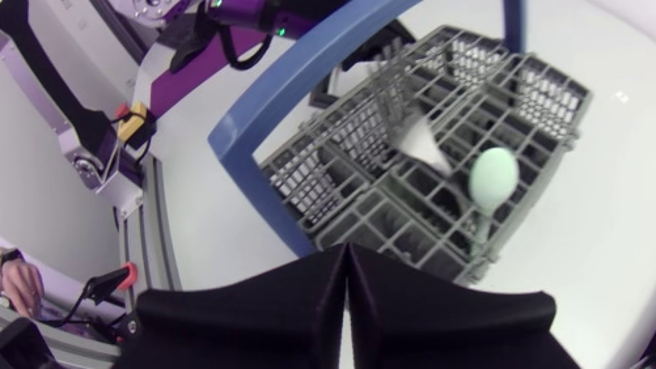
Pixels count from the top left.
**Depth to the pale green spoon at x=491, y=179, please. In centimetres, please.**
Roughly 12.2 centimetres

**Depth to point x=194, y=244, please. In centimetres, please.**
Roughly 35.5 centimetres

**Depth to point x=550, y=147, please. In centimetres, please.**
Roughly 14.0 centimetres

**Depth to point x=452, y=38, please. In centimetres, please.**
Roughly 20.8 centimetres

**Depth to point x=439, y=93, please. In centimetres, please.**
Roughly 19.0 centimetres

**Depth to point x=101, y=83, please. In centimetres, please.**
Roughly 198.6 centimetres

